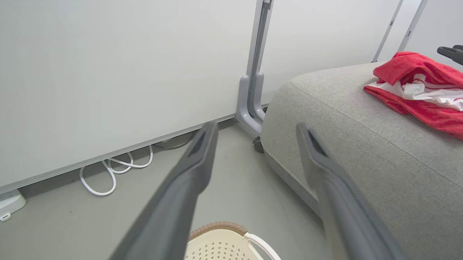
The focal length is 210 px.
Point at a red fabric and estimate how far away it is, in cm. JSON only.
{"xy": [460, 123], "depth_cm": 35.5}
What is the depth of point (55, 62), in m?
0.399
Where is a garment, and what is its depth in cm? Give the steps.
Position in the image: (427, 91)
Edges: (419, 119), (443, 64)
Span in the image = √((443 - 419)² + (119 - 64)²) = 60 px
Real span ≈ 10.6 cm
Depth = focal length · real span / span in the image = 210 · 10.6 / 60 = 37.1 cm
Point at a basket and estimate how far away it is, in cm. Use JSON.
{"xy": [220, 251], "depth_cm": 40.2}
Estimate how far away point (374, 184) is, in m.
0.381
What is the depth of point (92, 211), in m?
0.503
